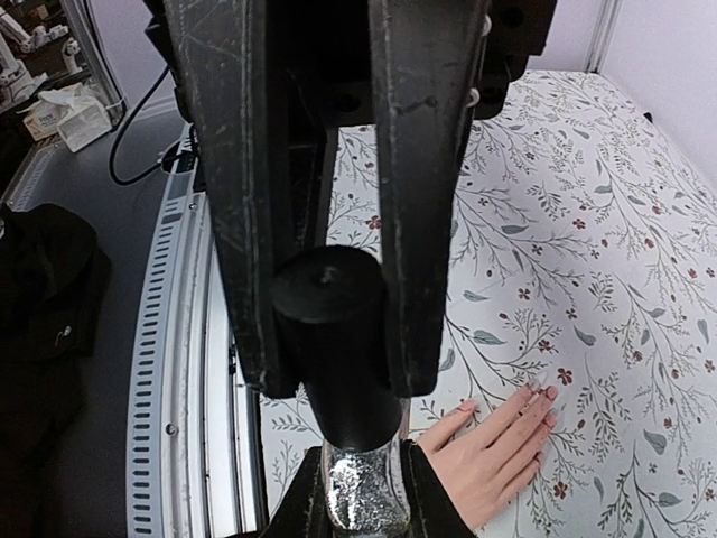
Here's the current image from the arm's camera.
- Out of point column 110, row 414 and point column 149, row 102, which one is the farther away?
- point column 149, row 102
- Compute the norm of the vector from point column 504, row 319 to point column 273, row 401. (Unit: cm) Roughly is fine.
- 23 cm
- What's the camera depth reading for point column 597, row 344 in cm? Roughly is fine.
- 32 cm
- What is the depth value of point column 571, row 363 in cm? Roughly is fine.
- 31 cm
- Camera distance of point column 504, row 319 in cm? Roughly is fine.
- 34 cm
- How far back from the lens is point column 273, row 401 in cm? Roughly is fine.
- 31 cm
